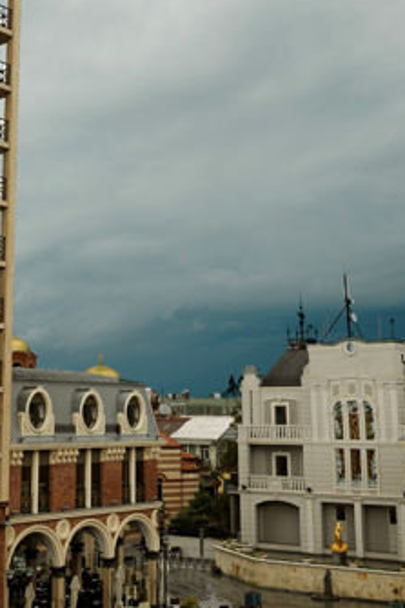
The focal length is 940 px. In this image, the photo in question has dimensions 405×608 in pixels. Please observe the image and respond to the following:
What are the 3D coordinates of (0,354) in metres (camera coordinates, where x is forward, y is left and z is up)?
(42.37, 9.13, -2.28)

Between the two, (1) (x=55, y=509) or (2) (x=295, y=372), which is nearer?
(1) (x=55, y=509)

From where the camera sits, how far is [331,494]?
62.4m

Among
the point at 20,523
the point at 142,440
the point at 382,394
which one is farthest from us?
the point at 382,394

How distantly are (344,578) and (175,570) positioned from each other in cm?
1609

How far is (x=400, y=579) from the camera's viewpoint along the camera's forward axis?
173 ft

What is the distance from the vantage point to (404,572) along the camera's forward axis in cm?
5313

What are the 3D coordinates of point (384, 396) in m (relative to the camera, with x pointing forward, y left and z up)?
(61.43, -11.36, -5.67)

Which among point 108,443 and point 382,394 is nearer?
point 108,443

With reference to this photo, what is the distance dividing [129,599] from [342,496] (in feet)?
52.9

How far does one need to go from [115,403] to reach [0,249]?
1234cm

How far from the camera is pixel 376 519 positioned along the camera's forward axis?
61663mm

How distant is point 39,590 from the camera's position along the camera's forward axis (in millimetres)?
47059

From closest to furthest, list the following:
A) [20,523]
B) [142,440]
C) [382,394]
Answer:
1. [20,523]
2. [142,440]
3. [382,394]

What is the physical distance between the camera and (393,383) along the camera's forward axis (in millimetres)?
61317

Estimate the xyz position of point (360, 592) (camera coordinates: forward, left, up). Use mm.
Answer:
(54266, -8471, -15519)

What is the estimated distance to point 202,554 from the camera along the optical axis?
72.9 m

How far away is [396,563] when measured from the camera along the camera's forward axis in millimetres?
59843

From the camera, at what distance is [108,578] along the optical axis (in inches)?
1900

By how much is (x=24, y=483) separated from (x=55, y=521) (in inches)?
97.4

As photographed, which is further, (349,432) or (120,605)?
(349,432)

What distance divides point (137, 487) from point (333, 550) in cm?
1479

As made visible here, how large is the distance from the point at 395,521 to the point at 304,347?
46.0 ft
